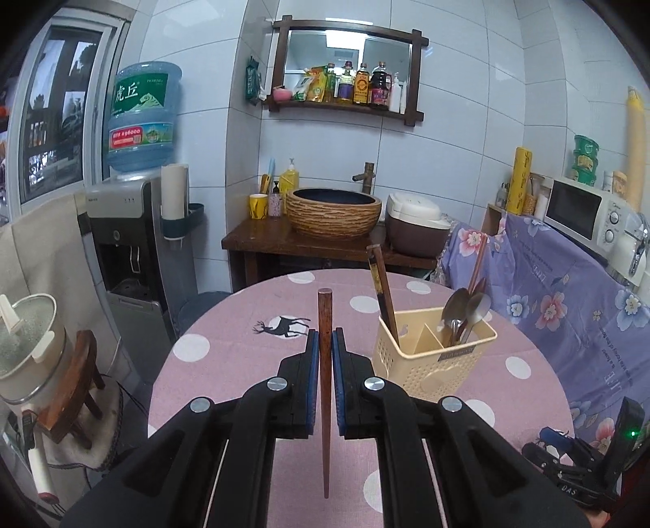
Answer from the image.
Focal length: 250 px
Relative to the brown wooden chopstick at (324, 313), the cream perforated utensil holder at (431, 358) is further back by 10.8cm.
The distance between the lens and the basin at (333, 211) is 81.9cm.
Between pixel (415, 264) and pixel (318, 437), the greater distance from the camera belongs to pixel (415, 264).
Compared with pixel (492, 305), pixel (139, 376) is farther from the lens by 12.5cm.
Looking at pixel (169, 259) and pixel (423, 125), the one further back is pixel (423, 125).
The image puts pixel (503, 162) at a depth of 105.8cm.
